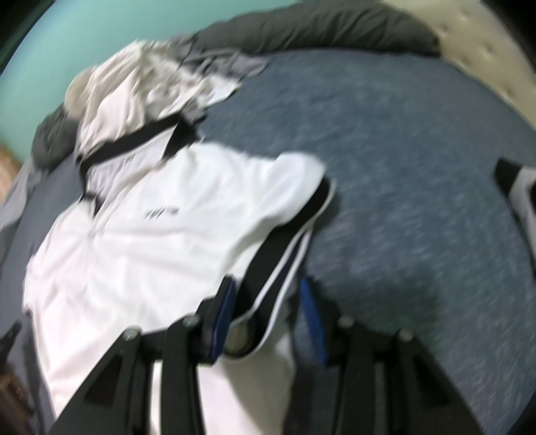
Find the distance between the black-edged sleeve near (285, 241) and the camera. 13.8 cm.
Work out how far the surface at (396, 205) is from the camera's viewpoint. 15.2 cm.
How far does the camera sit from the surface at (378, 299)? 11.8 cm.
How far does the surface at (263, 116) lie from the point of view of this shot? 26.7 cm.
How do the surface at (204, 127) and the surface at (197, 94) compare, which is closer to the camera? The surface at (204, 127).
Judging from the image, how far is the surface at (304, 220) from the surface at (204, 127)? 24.1 cm.
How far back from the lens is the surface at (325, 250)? 14.4 cm.
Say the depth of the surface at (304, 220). 14.4 cm.
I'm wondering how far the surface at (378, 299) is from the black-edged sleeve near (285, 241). 7.6 cm.
